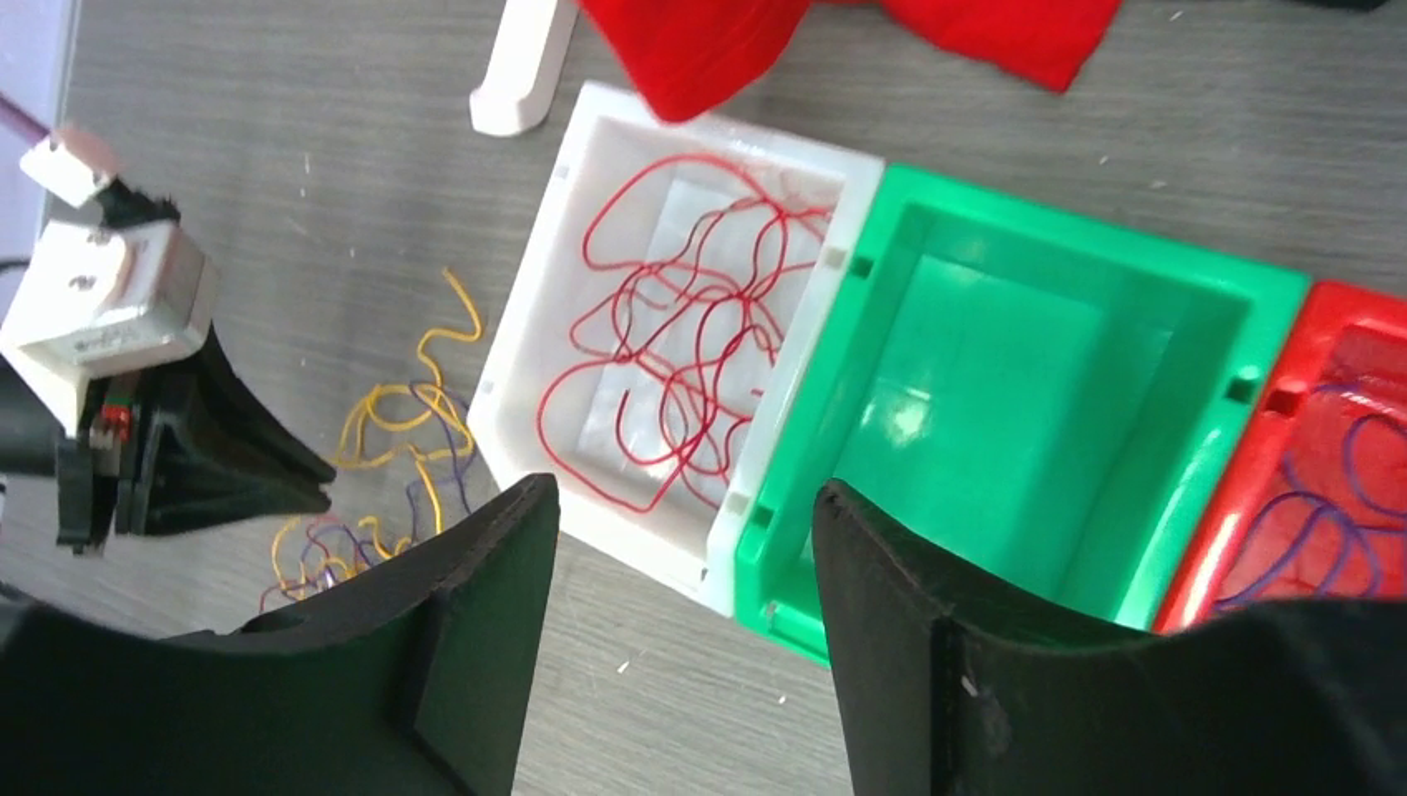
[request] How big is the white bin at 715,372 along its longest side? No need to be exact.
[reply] 18 centimetres.
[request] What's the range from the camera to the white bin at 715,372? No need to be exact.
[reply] 33 centimetres.
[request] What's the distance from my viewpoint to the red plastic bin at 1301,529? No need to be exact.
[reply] 25 centimetres.
